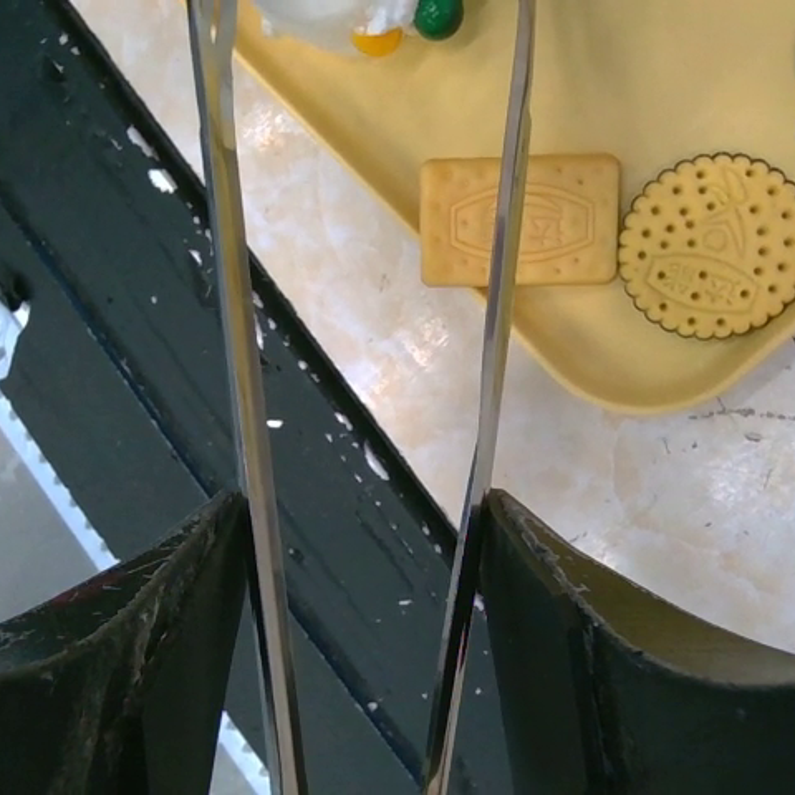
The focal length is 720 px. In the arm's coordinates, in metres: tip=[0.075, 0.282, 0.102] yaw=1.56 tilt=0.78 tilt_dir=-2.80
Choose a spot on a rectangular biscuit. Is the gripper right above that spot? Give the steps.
Rectangular biscuit: at (575, 181)
Where the gripper would land: (459, 427)
Offset right in the image ≈ 0.035 m
Offset up in the image ≈ 0.074 m
Image right, in the arm's axes = (cos(yaw), sin(yaw)) = (cos(1.56), sin(1.56)) = (0.011, 1.000)
Image up, in the arm's axes = (-sin(yaw), cos(yaw)) = (-1.000, 0.011)
Move = offset right × image right + offset up × image up = 0.035 × (0.011, 1.000) + 0.074 × (-1.000, 0.011) = (-0.074, 0.036) m
Goal = tip + move = (0.075, 0.282) + (-0.074, 0.036) = (0.001, 0.318) m
Length of the move = √((-0.074)² + 0.036²) = 0.082 m
Lined up (within 0.02 m)? 0.082 ≥ 0.02, so no
